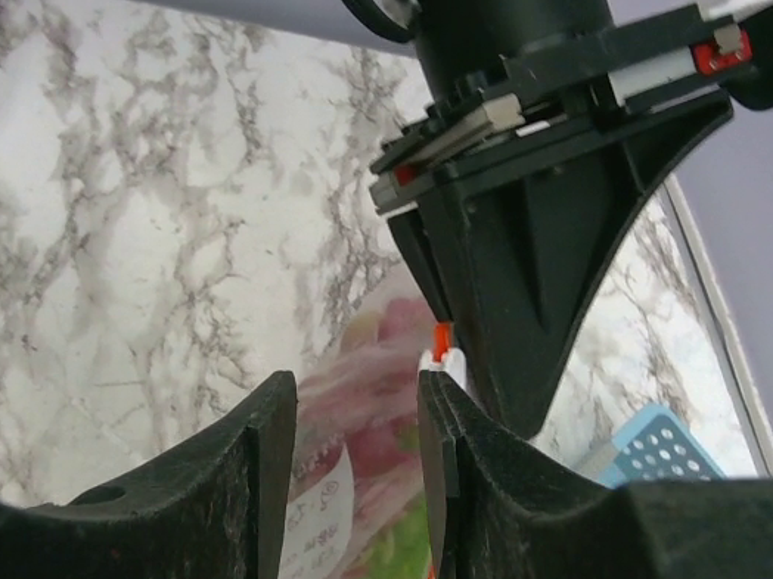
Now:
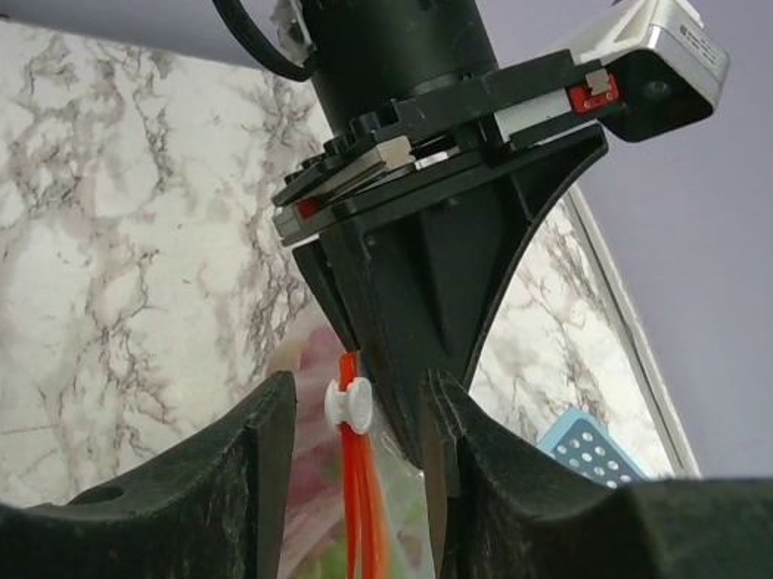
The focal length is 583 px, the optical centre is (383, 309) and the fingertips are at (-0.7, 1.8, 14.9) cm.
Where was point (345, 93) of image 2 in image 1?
[448, 55]
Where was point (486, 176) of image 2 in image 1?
[595, 142]
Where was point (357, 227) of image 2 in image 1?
[458, 193]
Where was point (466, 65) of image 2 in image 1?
[580, 23]
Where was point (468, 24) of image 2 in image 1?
out of view
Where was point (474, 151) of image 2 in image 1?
[583, 116]
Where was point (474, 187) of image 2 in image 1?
[582, 155]
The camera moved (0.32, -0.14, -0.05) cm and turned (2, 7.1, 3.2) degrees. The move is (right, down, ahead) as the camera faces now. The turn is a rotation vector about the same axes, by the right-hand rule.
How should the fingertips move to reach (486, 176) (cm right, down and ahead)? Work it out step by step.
Same point in image 1: (595, 142)
Lens distortion: too large to triangulate
Depth ≈ 17.0 cm
Right of the camera = (x - centre x) × depth / focal length = (486 - 383) × 17.0 / 583 = 3.0 cm
Down from the camera = (y - centre y) × depth / focal length = (176 - 309) × 17.0 / 583 = -3.9 cm
From the fingertips = (right, down, depth) - fingertips = (3.0, -3.9, 17.0) - (-0.7, 1.8, 14.9) = (3.7, -5.7, 2.1) cm
If I closed now, would that point be between the fingertips? no
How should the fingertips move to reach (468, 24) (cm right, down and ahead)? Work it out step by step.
Same point in image 1: out of view, so can't triangulate
Depth ≈ 17.1 cm
Right of the camera = (x - centre x) × depth / focal length = (468 - 383) × 17.1 / 583 = 2.5 cm
Down from the camera = (y - centre y) × depth / focal length = (24 - 309) × 17.1 / 583 = -8.4 cm
From the fingertips = (right, down, depth) - fingertips = (2.5, -8.4, 17.1) - (-0.7, 1.8, 14.9) = (3.2, -10.2, 2.2) cm
If I closed now, would that point be between the fingertips? no
